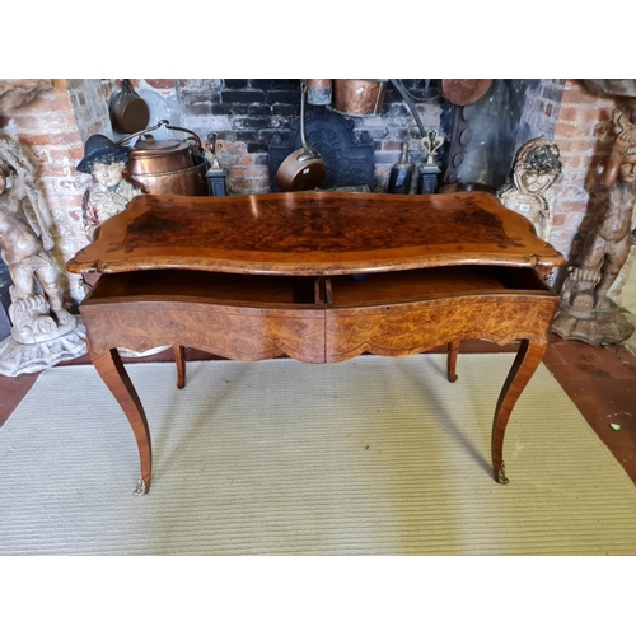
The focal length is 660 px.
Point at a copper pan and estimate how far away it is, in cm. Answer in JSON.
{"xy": [302, 162], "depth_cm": 269.4}
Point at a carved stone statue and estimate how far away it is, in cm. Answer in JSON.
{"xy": [107, 196], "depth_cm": 242.8}
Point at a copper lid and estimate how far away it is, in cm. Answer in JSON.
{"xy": [158, 146], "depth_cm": 259.8}
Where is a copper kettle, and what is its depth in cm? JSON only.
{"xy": [167, 163], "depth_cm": 257.7}
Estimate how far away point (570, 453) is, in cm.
222.8
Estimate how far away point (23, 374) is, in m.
2.600
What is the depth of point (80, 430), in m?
2.337
